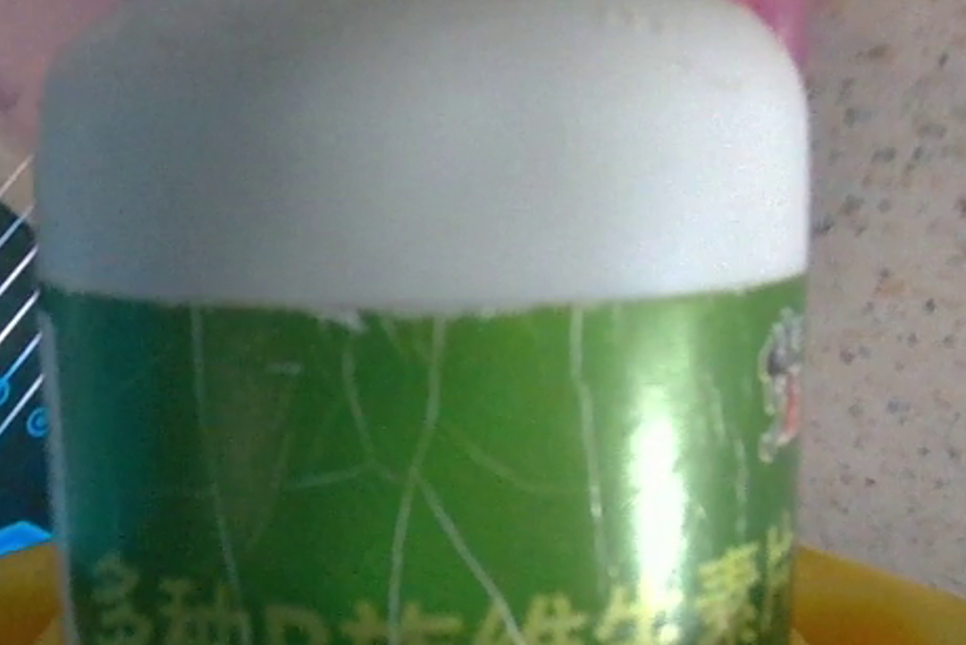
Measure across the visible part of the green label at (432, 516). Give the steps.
Actual size ≈ 4.7 cm
Edge pixels: (66, 516), (792, 516)
Size in pixels = 792 − 66 = 726 px
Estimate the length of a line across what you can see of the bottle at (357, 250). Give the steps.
Actual size ≈ 4.9 cm
Edge pixels: (40, 250), (805, 250)
Size in pixels = 805 − 40 = 765 px
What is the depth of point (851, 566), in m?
0.071
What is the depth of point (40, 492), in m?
0.497
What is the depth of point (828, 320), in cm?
14.2
